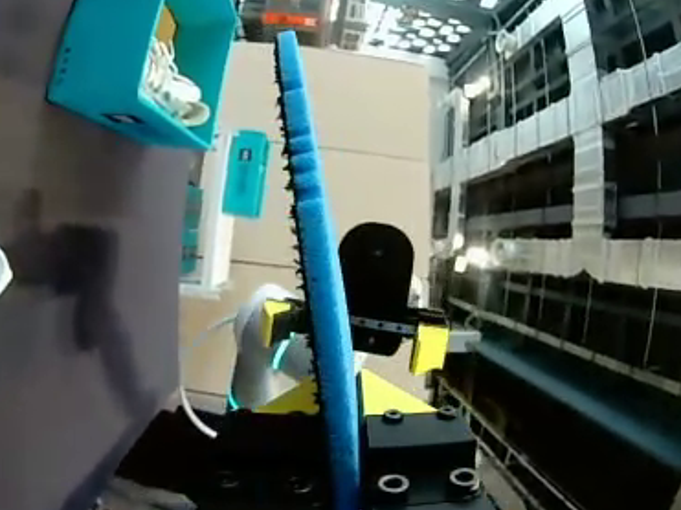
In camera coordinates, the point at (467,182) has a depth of 8.02 meters.
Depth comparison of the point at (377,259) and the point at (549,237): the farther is the point at (549,237).
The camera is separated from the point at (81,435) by 0.48 meters.
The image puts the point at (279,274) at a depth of 2.30 meters.
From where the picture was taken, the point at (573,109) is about 5.21 meters away.
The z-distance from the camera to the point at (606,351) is 4.91 meters.
